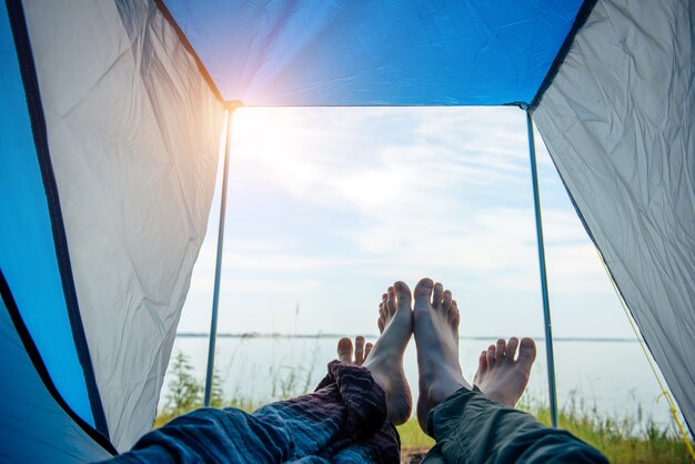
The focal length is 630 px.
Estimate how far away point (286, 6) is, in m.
2.245
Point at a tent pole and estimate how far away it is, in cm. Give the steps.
Pixel: (542, 271)
Edge pixels: (526, 111), (555, 426)
Size in pixels = sqrt((555 - 526)^2 + (426 - 111)^2) = 316 px
Actual size ≈ 132.0 cm
Depth = focal length * actual size / size in pixels = 630 * 132.0 / 316 = 263.2 cm
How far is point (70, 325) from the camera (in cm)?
194.8
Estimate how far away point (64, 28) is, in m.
1.836
